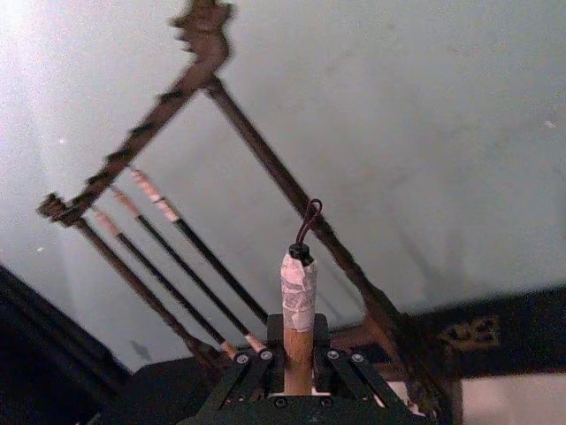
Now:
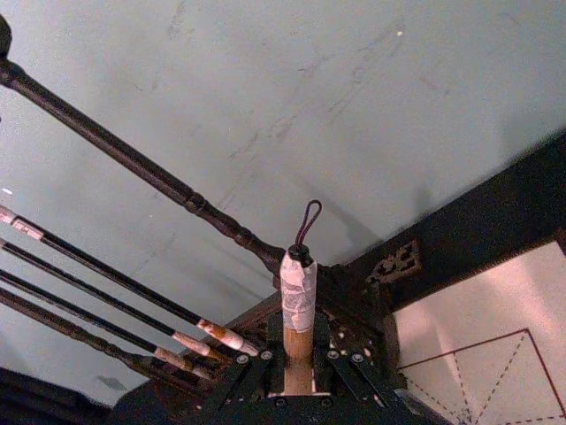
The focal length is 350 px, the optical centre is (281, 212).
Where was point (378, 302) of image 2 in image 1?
[448, 366]
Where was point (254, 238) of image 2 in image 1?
[363, 277]
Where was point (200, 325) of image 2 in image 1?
hidden
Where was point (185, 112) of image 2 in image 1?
[314, 138]
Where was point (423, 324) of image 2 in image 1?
[493, 403]
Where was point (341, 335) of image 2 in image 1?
[415, 388]
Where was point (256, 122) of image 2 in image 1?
[376, 165]
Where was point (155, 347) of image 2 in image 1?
[222, 340]
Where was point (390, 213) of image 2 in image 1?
[474, 282]
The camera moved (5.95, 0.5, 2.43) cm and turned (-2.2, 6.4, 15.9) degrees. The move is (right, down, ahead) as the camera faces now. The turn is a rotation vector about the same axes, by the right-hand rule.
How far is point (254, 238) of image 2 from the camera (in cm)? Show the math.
Match in image 1: (363, 277)
Lens distortion: small
With the camera's turn undone = (363, 277) rotated by (2.2, -6.4, -15.9) degrees = (335, 243)
Disparity in x = 335 - 254 = 81 px
Pixels from centre = 335 - 281 = 54 px
Depth = (focal length × move right - pixels from centre × move ahead) / disparity = (350 × 5.95 - 54 × 2.43) / 81 = (2082.5 - 131.22) / 81 = 1951.28 / 81 = 24.1 cm
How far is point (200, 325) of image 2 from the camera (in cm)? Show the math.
Match in image 1: hidden, so can't triangulate
Depth by eye ≈ 29.4 cm
